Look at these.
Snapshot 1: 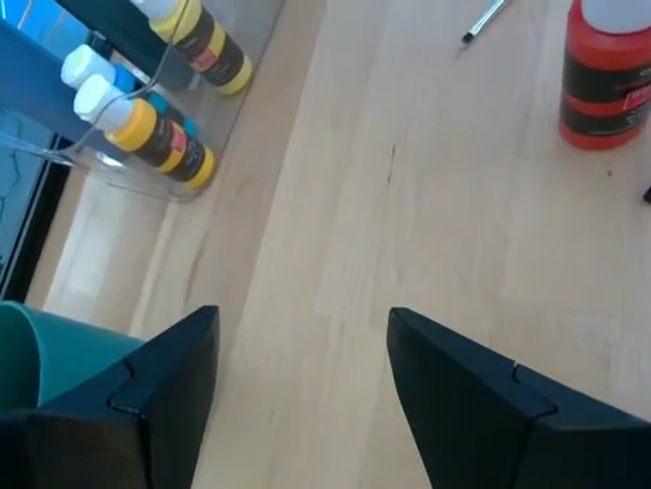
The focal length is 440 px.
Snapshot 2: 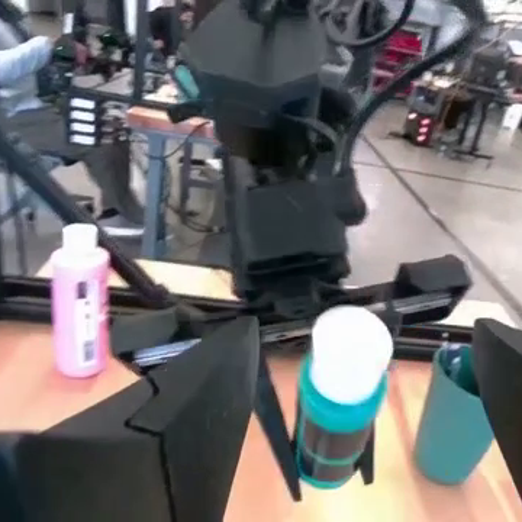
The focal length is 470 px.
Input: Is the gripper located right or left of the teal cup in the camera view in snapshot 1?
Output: right
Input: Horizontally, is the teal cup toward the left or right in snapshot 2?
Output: right
